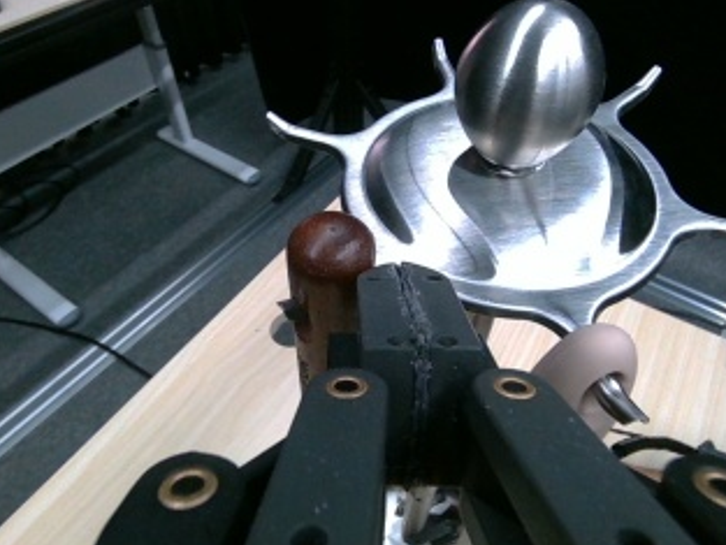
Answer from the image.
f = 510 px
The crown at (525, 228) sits 132 mm from the camera.
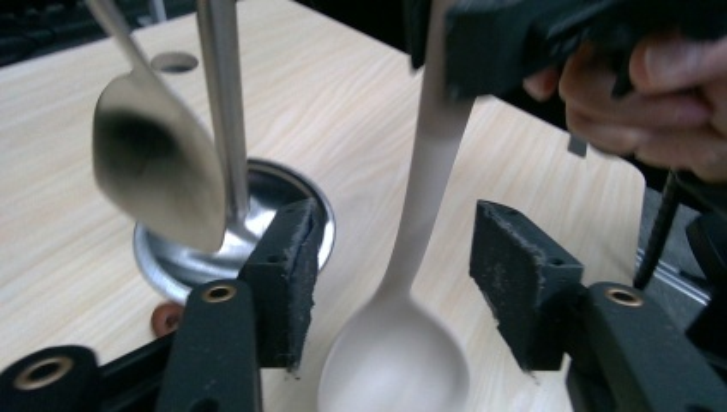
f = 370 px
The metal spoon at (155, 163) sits 167 mm from the camera.
